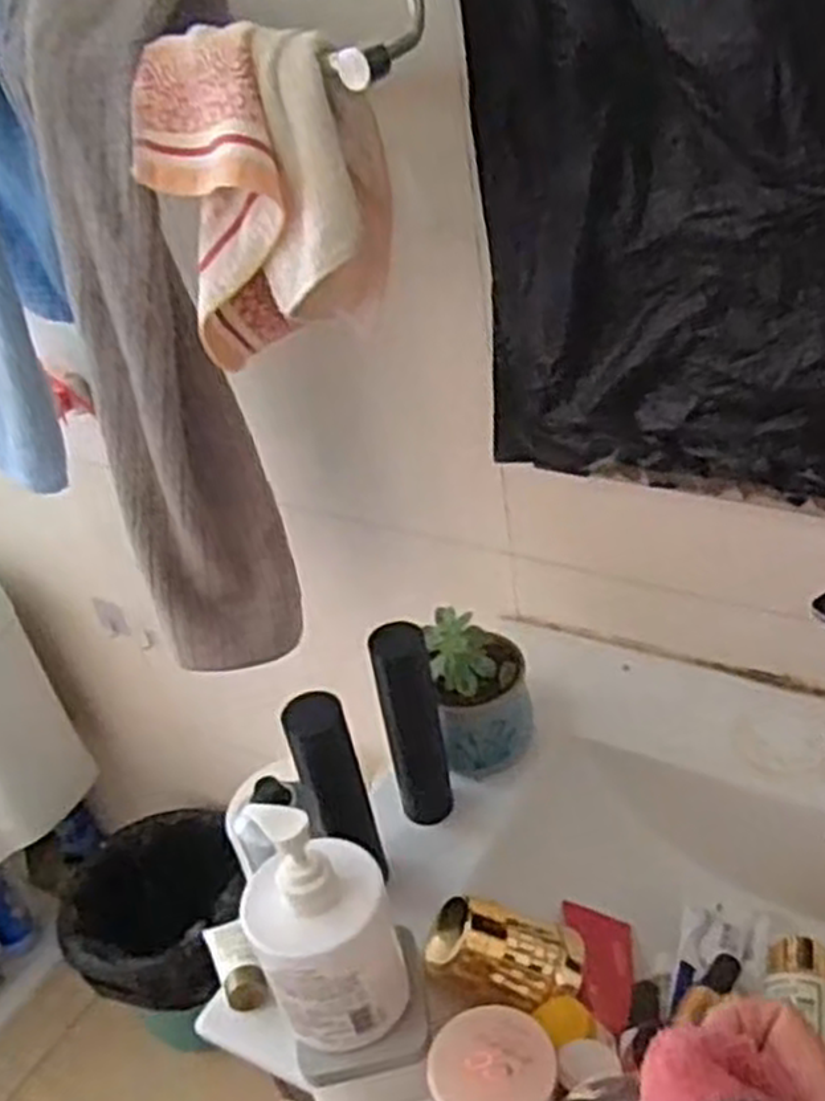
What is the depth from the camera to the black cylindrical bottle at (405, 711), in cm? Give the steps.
Edges: (392, 622), (431, 826)
Actual size across the line of sight ≈ 15.7 cm
Size in pixels = √((431 - 392)² + (826 - 622)²) = 208 px
Focal length ≈ 990 px
Distance = focal length × actual size / size in pixels = 990 × 15.7 / 208 = 74.7 cm
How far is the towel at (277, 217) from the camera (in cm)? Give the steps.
Edges: (239, 21), (239, 370)
Actual size across the line of sight ≈ 22.9 cm
Size in pixels = 370 - 21 = 349 px
Distance = focal length × actual size / size in pixels = 990 × 22.9 / 349 = 65.0 cm
